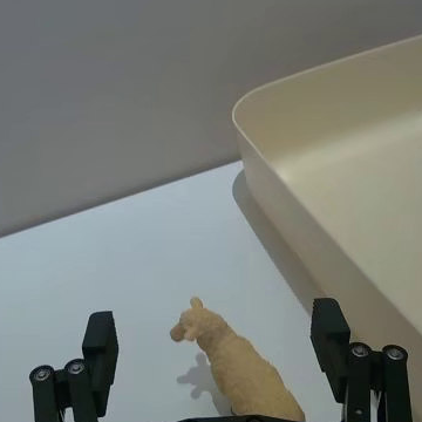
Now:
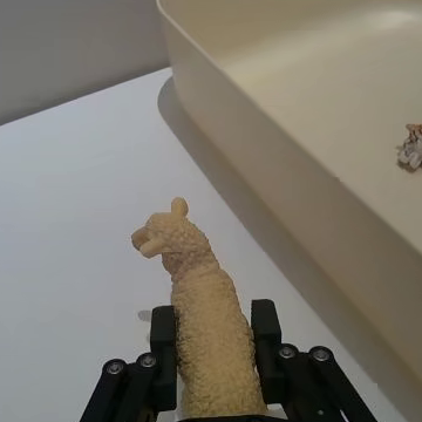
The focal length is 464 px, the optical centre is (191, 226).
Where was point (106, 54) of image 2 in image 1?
[193, 151]
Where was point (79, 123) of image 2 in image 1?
[169, 204]
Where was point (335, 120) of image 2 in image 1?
[378, 207]
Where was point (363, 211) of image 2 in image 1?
[363, 279]
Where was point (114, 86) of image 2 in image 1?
[199, 174]
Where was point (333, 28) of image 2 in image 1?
[385, 129]
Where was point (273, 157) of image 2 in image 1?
[309, 237]
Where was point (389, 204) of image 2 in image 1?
[416, 279]
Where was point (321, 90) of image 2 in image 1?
[369, 181]
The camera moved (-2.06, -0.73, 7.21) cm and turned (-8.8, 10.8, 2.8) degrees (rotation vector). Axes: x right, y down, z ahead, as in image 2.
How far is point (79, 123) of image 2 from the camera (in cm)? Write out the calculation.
Same point in image 1: (169, 204)
Lens distortion: small
With the camera's turn undone = (169, 204) rotated by (8.8, -10.8, -2.8) degrees = (75, 133)
Parallax in y = 133 - 123 = 10 px
Pixels from centre = 133 - 226 = -93 px
Depth = (focal length × move down - pixels from centre × move ahead) / parallax = (464 × (-0.73) - (-93) × 7.21) / 10 = (-338.72 - (-670.53)) / 10 = 331.81 / 10 = 33.2 cm
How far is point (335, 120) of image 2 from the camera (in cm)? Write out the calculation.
Same point in image 1: (378, 207)
Lens distortion: small
With the camera's turn undone = (378, 207) rotated by (8.8, -10.8, -2.8) degrees = (282, 131)
Parallax in x = 282 - 335 = -53 px
Pixels from centre = 282 - 191 = 91 px
Depth = (focal length × move right - pixels from centre × move ahead) / parallax = (464 × (-2.06) - 91 × 7.21) / (-53) = (-955.84 - 656.11) / (-53) = -1611.95 / (-53) = 30.4 cm
